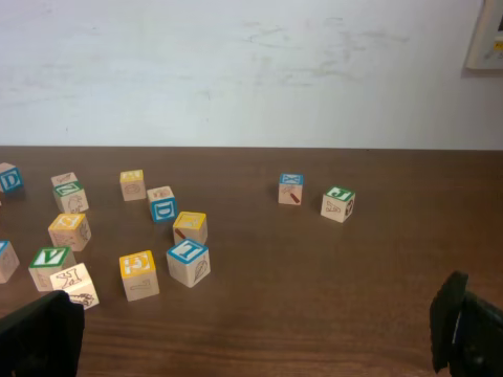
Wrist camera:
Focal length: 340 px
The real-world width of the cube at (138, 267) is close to 3.0 cm.
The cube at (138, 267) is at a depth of 31.4 cm.
